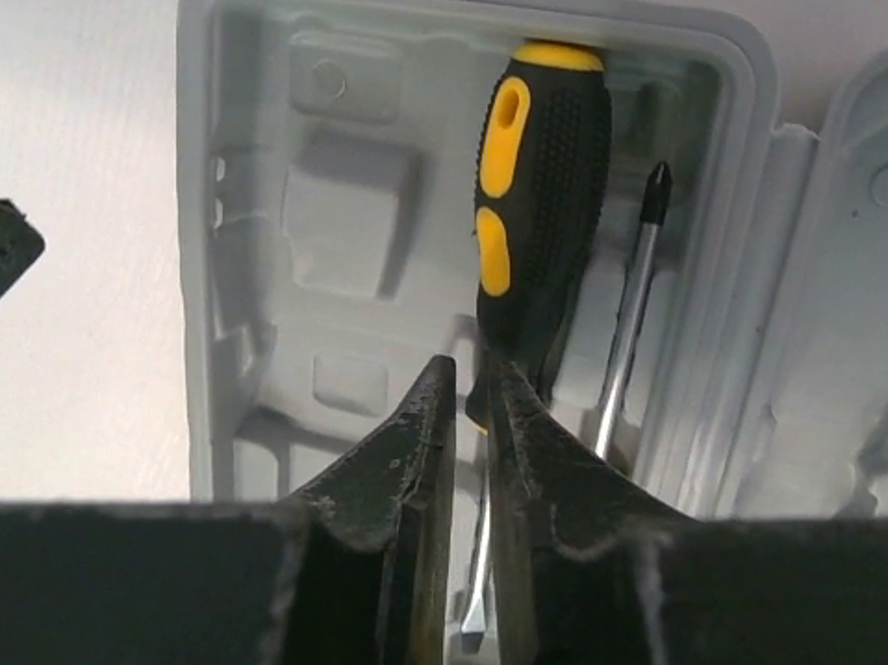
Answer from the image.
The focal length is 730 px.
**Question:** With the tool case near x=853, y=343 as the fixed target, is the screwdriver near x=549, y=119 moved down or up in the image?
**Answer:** Down

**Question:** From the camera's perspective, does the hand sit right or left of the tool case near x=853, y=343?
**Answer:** Left

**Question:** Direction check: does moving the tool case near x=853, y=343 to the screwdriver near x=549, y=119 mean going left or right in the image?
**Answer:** Left

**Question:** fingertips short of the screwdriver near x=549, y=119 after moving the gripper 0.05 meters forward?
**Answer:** No

